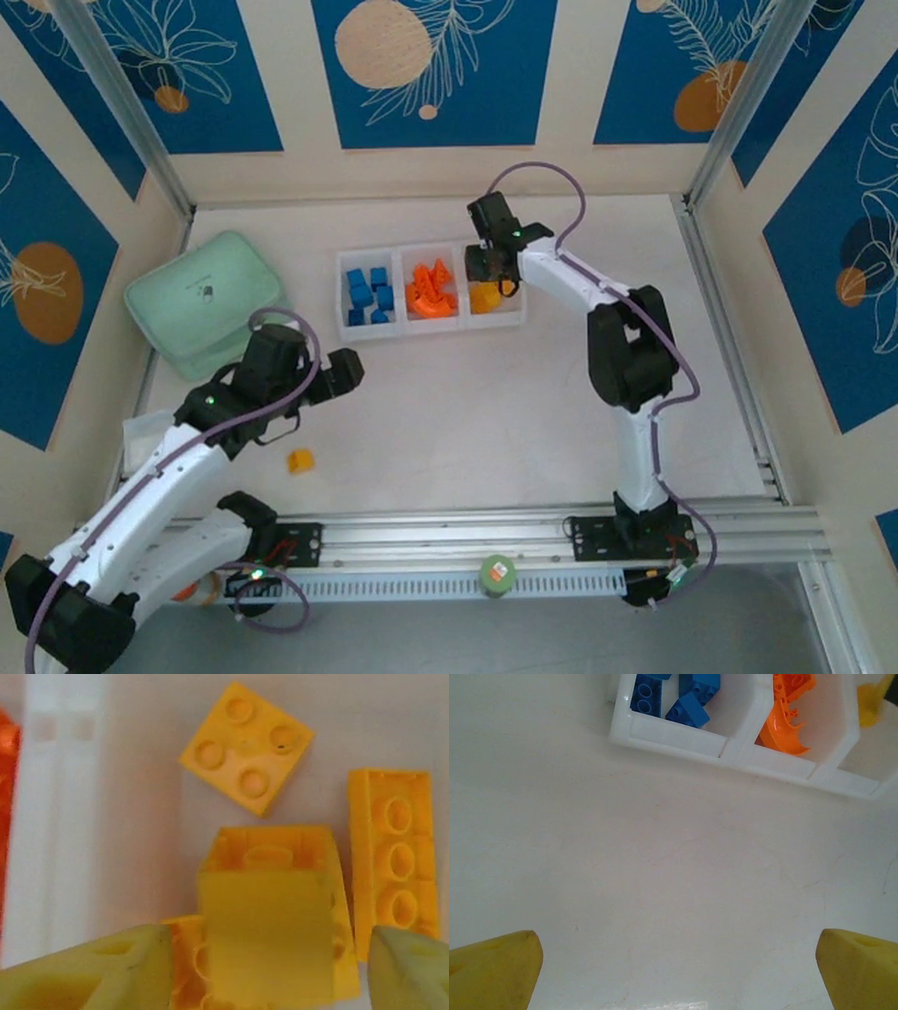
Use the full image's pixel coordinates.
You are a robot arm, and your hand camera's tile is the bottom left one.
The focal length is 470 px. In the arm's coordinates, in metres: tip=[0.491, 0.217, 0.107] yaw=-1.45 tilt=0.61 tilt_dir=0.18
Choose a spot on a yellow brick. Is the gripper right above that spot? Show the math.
Yellow brick: at (272, 912)
Where the gripper would land: (275, 923)
Offset right in the picture ≈ -0.002 m
Offset up in the picture ≈ 0.003 m
Picture right, in the arm's axes = (cos(yaw), sin(yaw)) = (cos(-1.45), sin(-1.45)) = (0.121, -0.993)
Picture up, in the arm's axes = (-sin(yaw), cos(yaw)) = (0.993, 0.121)
Move = offset right × picture right + offset up × picture up = -0.002 × (0.121, -0.993) + 0.003 × (0.993, 0.121) = (0.003, 0.002) m
Goal = tip + move = (0.491, 0.217) + (0.003, 0.002) = (0.494, 0.219) m
Distance to move = √(0.003² + 0.002²) = 0.004 m
Lined up (within 0.02 m)? 0.004 < 0.02, so yes
